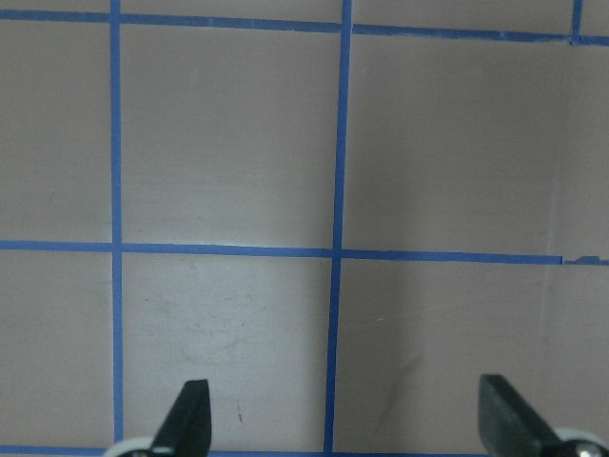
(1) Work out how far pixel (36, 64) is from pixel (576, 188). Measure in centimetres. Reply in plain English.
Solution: The Euclidean distance from pixel (36, 64) to pixel (576, 188) measures 59.6 cm.
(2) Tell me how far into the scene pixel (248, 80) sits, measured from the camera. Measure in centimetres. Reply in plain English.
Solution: Pixel (248, 80) has a depth from the camera of 46.8 cm.
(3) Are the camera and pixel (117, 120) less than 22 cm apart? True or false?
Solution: False.
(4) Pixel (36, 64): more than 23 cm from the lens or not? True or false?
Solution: True.
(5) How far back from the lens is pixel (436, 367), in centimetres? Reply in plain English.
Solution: The estimated depth of pixel (436, 367) from the camera is 50.8 cm.
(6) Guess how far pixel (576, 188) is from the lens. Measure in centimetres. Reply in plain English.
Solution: The camera sees pixel (576, 188) at a depth of 48.9 cm.
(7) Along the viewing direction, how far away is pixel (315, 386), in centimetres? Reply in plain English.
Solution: The distance from the camera to pixel (315, 386) comes out to 50.7 cm.
